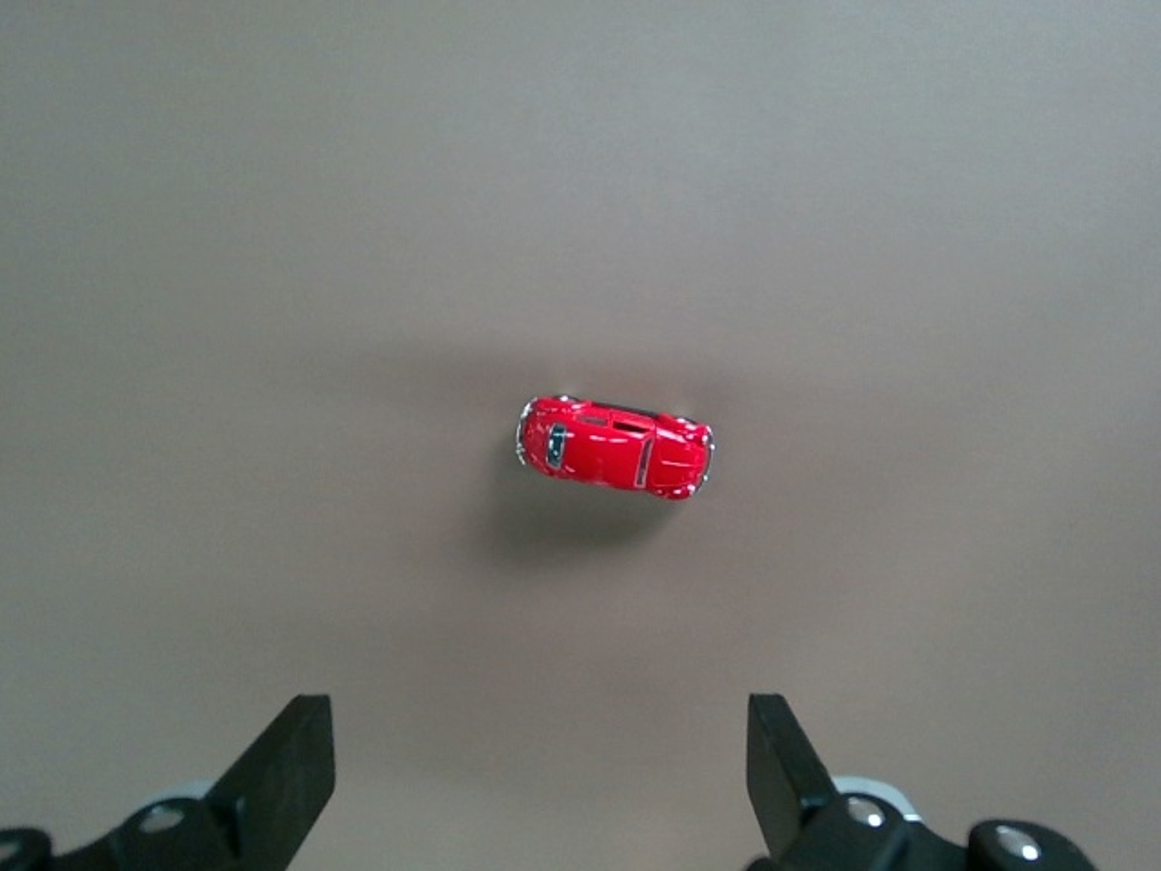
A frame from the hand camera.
Prompt: Tell me the actual length of the toy car.
Response: 109 mm

Prompt: How wide does the hand have to open to take the toy car?
Response: 45 mm

Prompt: the depth at the toy car?
Response: 376 mm

